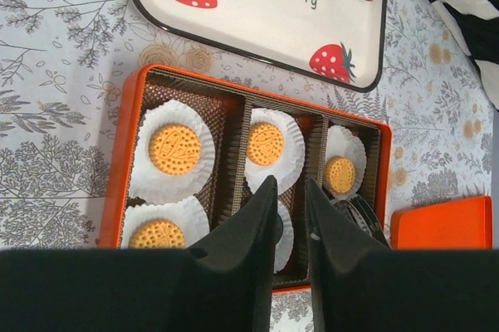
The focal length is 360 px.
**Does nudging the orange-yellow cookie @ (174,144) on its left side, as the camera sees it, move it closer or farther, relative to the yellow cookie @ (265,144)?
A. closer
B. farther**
A

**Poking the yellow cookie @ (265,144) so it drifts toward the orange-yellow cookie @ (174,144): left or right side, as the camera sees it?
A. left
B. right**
B

